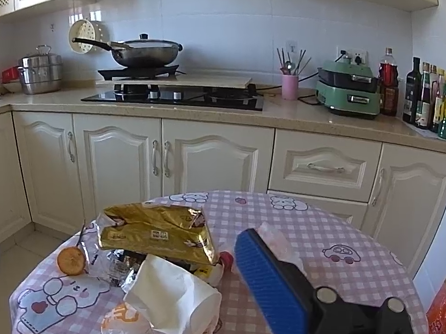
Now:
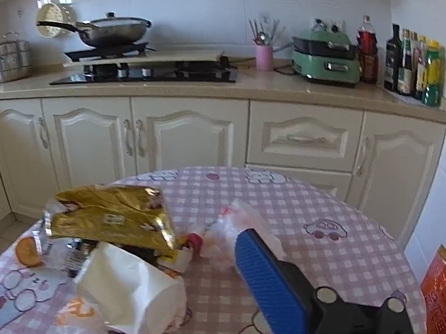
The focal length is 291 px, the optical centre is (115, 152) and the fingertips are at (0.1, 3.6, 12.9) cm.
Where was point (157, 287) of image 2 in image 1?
[201, 296]
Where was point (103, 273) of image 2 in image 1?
[151, 282]
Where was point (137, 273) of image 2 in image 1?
[183, 283]
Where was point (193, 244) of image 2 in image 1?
[225, 262]
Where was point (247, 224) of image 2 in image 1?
[273, 246]
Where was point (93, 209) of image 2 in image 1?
[140, 225]
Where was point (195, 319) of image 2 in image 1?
[224, 328]
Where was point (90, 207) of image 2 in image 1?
[136, 223]
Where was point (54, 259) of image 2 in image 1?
[98, 269]
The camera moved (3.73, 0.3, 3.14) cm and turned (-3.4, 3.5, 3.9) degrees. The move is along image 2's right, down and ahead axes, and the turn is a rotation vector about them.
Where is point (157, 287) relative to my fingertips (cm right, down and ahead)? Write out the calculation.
In image 1: (201, 296)
Lens distortion: too large to triangulate
Depth ≈ 20.5 cm
Right of the camera ≈ 3.2 cm
Down from the camera ≈ 10.4 cm
Offset = (right, down, depth) − fingertips = (3.2, 10.4, 20.5) − (0.1, 3.6, 12.9) = (3.1, 6.8, 7.6) cm
Between the fingers? no
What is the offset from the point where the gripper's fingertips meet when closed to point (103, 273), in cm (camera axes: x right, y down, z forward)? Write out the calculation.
In image 1: (151, 282)
Lens distortion: too large to triangulate
Depth ≈ 23.8 cm
Right of the camera ≈ -1.1 cm
Down from the camera ≈ 10.6 cm
Offset = (right, down, depth) − fingertips = (-1.1, 10.6, 23.8) − (0.1, 3.6, 12.9) = (-1.2, 7.0, 10.9) cm
Between the fingers? no
